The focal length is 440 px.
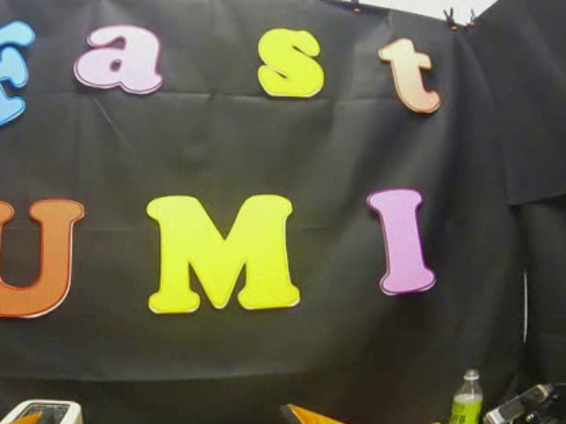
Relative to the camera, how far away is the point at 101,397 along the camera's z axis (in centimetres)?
76.2

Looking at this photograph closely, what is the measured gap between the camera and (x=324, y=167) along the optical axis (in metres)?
1.042

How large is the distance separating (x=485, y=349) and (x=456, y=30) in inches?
42.78

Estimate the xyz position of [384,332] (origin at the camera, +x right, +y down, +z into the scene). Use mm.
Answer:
(248, 309, 965)

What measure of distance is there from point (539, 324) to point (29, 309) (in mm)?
1179

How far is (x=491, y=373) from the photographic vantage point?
923 millimetres

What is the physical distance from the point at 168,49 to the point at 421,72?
0.715 metres

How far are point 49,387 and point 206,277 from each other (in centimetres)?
43.5

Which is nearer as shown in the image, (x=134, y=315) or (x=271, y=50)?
(x=134, y=315)

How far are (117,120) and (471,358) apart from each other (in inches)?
42.09

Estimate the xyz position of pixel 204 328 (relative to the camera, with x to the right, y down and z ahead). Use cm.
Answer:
(-15.8, 28.1, 88.1)

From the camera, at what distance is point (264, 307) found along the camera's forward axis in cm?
93.5

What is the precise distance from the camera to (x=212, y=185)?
3.213 feet

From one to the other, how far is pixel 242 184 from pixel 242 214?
8.2 cm

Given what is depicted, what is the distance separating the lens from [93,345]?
79.1 centimetres

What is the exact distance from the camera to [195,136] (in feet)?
3.259

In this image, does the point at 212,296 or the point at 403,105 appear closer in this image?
the point at 212,296

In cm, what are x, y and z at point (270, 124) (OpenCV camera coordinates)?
(-2.6, -24.4, 105.3)

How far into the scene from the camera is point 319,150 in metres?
1.059

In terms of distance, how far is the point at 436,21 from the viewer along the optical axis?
4.096 feet
